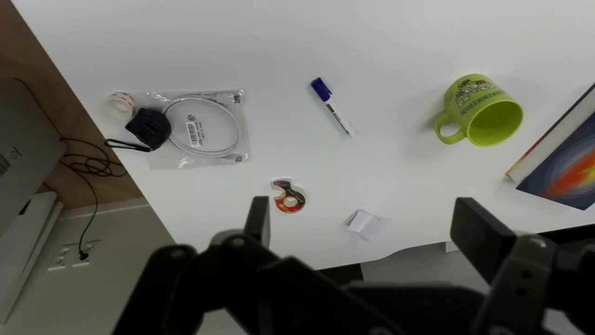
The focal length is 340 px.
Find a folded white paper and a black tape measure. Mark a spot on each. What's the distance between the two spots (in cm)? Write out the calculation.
Folded white paper: pixel (365, 225), depth ≈ 79.4 cm
Black tape measure: pixel (149, 128), depth ≈ 55.9 cm
Gap in the image plane ≈ 44.5 cm
Depth gap = 79.4 - 55.9 = 23.5 cm
Straight-line distance = √(gap in the image plane² + depth gap²) = √(44.5² + 23.5²) = 50.3 cm
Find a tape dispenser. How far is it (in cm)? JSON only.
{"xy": [289, 195], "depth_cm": 71.5}
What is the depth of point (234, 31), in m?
0.509
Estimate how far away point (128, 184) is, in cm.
160.2
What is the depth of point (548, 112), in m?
0.644
